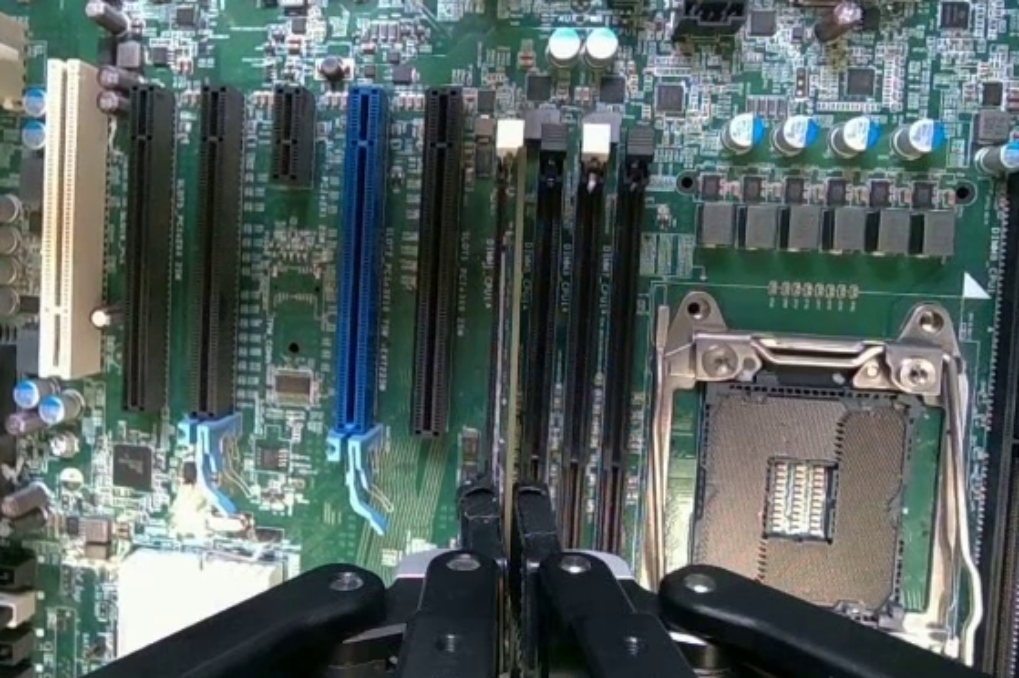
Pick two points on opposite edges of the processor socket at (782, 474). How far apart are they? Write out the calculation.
True size ≈ 7.6 cm
Edge pixels: (648, 468), (967, 483)
Size in the image = √((967 - 648)² + (483 - 468)²) = 319 px
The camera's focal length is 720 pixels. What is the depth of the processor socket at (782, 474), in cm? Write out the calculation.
Distance = focal length × true size / size in the image = 720 × 7.6 / 319 = 17.2 cm
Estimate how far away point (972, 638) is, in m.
0.173
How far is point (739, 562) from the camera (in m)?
0.181
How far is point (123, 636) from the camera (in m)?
0.199
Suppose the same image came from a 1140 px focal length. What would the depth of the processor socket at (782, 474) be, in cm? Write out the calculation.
Distance = focal length × true size / size in the image = 1140 × 7.6 / 319 = 27.2 cm
